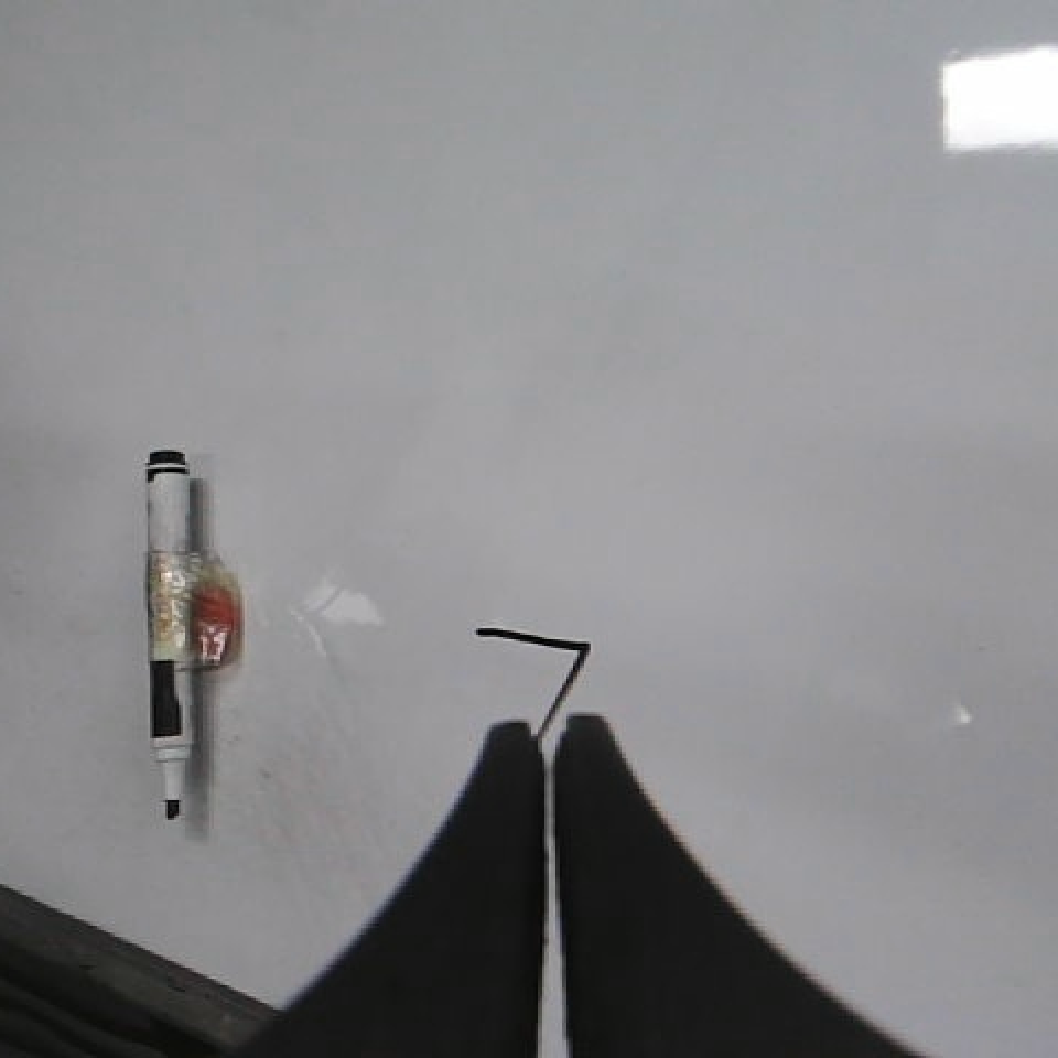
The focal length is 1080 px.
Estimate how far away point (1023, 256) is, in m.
0.300
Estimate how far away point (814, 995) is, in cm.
6.7
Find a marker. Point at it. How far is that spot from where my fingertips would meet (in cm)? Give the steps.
Where the fingertips would meet: pixel (553, 799), depth ≈ 11.7 cm
Marker: pixel (168, 472), depth ≈ 42.6 cm
Ahead = object depth - fingertip depth = 42.6 - 11.7 = 30.9 cm
Right of the fingertips ≈ -14.9 cm
Down from the fingertips ≈ -4.5 cm
Total distance = √(ahead² + right² + down²) = √(30.9² + (-14.9)² + (-4.5)²) = 34.6 cm
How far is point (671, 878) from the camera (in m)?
0.081
